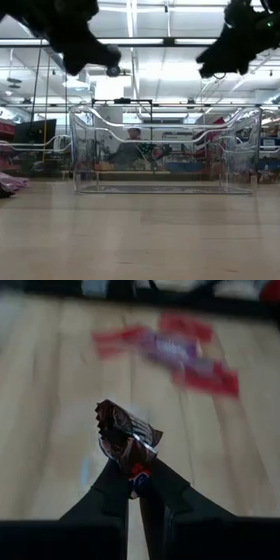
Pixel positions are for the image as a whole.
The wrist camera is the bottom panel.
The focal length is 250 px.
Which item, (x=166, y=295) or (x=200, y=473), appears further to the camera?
(x=166, y=295)

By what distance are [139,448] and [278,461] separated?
352 mm

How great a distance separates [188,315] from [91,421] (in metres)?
0.36

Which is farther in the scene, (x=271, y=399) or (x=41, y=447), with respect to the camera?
(x=271, y=399)

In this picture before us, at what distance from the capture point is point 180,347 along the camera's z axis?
481mm

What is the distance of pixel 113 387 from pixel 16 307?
284 mm

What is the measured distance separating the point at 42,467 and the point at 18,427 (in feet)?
0.23

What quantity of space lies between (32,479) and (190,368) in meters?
0.32

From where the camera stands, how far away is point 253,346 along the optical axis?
549 mm

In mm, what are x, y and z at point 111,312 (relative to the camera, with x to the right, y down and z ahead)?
(-63, -227, 529)

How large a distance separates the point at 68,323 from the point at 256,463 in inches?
15.95

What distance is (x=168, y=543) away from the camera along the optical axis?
0.210ft

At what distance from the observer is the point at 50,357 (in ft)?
1.36

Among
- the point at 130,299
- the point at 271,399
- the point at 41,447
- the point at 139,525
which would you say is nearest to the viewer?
the point at 139,525

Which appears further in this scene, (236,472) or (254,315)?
(254,315)

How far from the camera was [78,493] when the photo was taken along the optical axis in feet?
0.95

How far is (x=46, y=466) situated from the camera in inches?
11.77

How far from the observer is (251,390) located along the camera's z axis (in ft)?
1.52

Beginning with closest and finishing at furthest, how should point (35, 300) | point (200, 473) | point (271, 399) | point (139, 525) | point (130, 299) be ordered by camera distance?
point (139, 525), point (200, 473), point (271, 399), point (35, 300), point (130, 299)

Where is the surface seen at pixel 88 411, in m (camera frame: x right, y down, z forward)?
(-0.075, -0.012, 0.364)

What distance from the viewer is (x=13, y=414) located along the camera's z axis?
0.33m

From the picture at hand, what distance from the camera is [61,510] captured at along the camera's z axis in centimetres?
27.3

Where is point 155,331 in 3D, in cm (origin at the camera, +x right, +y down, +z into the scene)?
(2.8, -17.5, 50.9)
